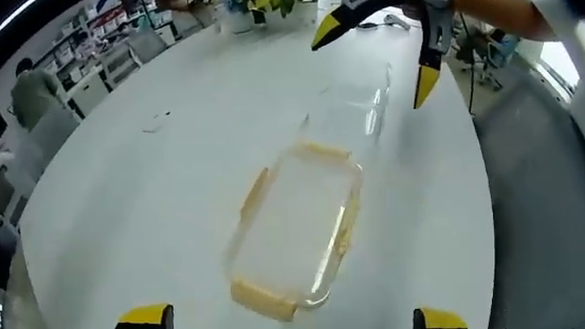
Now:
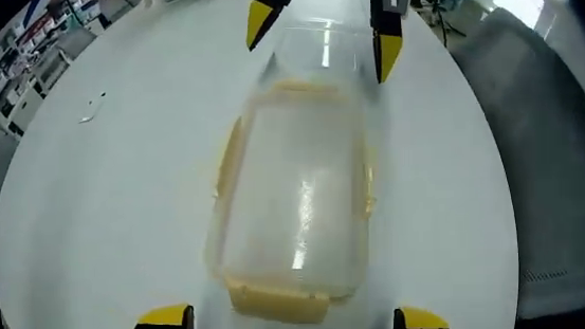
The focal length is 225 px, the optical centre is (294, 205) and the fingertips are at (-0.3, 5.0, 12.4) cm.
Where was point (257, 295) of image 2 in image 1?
[247, 291]
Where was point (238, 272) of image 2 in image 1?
[241, 274]
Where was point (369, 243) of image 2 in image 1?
[338, 273]
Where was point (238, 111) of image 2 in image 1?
[269, 159]
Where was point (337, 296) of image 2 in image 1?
[302, 304]
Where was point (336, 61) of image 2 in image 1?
[354, 130]
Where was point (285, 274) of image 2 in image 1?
[271, 280]
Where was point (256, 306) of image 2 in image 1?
[245, 299]
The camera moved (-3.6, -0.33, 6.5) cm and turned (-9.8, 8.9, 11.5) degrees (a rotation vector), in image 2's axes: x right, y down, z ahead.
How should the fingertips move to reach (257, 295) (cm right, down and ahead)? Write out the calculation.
Match in image 1: (247, 291)
Lens distortion: small
With the camera's turn undone = (247, 291) rotated by (9.8, -8.9, -11.5) degrees = (227, 263)
Disparity in y = 263 − 295 = -32 px
Pixels from centre = 263 − 205 = 58 px
Depth = (focal length × move down − pixels from centre × move ahead) ÷ disparity = (225 × (-0.33) − 58 × 6.5) ÷ (-32) = (-74.25 − 377) ÷ (-32) = -451.25 ÷ (-32) = 14.1 cm
Right of the camera ≈ -2.5 cm
Down from the camera ≈ 6.0 cm
From the fingertips = (right, down, depth) − fingertips = (-2.5, 6.0, 14.1) − (-0.3, 5.0, 12.4) = (-2.2, 1.0, 1.7) cm
Between the fingers? no
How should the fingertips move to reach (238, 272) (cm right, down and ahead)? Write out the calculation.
Match in image 1: (241, 274)
Lens distortion: small
With the camera's turn undone = (241, 274) rotated by (9.8, -8.9, -11.5) degrees = (217, 248)
Disparity in y = 248 − 272 = -24 px
Pixels from centre = 248 − 205 = 43 px
Depth = (focal length × move down − pixels from centre × move ahead) ÷ disparity = (225 × (-0.33) − 43 × 6.5) ÷ (-24) = (-74.25 − 279.5) ÷ (-24) = -353.75 ÷ (-24) = 14.7 cm
Right of the camera ≈ -3.9 cm
Down from the camera ≈ 4.6 cm
From the fingertips = (right, down, depth) − fingertips = (-3.9, 4.6, 14.7) − (-0.3, 5.0, 12.4) = (-3.6, -0.4, 2.3) cm
Between the fingers? no
